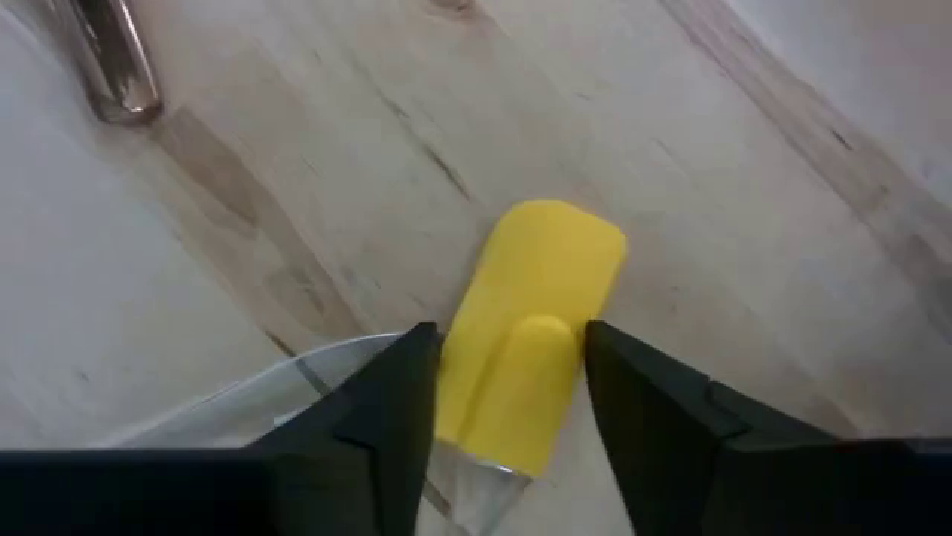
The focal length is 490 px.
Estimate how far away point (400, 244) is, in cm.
9.1
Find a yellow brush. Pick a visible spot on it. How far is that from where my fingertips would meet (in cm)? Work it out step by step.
Where the fingertips would meet: pixel (519, 348), depth ≈ 10.9 cm
Yellow brush: pixel (554, 253), depth ≈ 9.5 cm
Forward = object depth - fingertip depth = 9.5 - 10.9 = -1.4 cm
Right of the fingertips ≈ 0.5 cm
Down from the fingertips ≈ -2.1 cm
Distance = sqrt(forward^2 + right^2 + down^2) = sqrt((-1.4)^2 + 0.5^2 + (-2.1)^2) = 2.6 cm
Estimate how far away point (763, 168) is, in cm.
9.5
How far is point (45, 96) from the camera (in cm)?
8.4
